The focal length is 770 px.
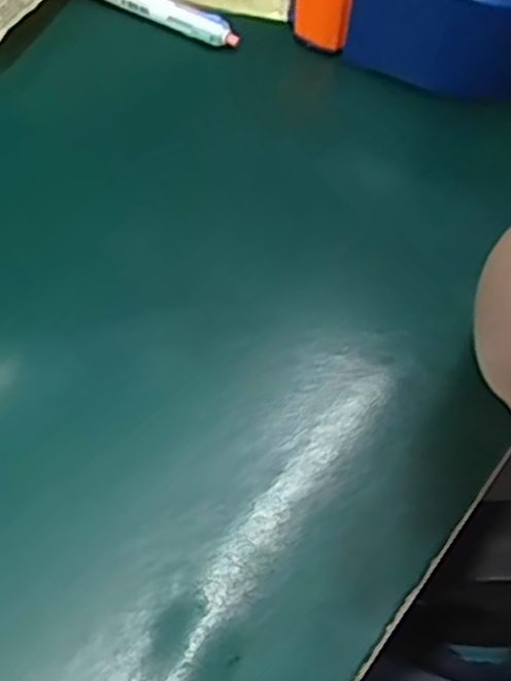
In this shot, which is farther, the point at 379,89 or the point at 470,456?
the point at 379,89

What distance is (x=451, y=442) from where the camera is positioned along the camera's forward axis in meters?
0.34

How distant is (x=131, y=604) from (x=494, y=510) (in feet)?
0.83

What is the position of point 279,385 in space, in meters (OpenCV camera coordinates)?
(0.011, 0.021, 0.349)

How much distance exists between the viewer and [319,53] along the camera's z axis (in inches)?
17.10

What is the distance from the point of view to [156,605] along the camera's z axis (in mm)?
305

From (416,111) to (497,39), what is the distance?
6.4 centimetres

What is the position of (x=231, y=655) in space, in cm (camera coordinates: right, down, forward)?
(-0.9, 12.5, 29.6)

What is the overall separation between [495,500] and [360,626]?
19.3cm

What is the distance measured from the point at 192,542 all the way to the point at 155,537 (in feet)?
0.05

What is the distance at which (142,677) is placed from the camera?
292 mm

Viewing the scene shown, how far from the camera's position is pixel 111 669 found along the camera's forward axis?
293 millimetres

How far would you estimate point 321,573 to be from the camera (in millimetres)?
313

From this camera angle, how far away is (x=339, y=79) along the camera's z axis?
44.4 centimetres

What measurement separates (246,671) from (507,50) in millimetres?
310

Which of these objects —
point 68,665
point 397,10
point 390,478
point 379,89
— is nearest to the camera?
point 68,665

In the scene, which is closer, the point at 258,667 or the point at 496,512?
the point at 258,667

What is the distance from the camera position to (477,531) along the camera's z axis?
0.47 metres

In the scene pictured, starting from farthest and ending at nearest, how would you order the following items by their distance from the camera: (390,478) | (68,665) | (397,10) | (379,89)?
(379,89) → (397,10) → (390,478) → (68,665)

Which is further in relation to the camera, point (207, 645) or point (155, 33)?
point (155, 33)

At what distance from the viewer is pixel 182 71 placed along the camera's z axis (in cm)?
46.1

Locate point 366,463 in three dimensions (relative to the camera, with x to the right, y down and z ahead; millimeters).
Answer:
(47, 53, 333)

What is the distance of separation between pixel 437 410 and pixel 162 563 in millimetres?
138
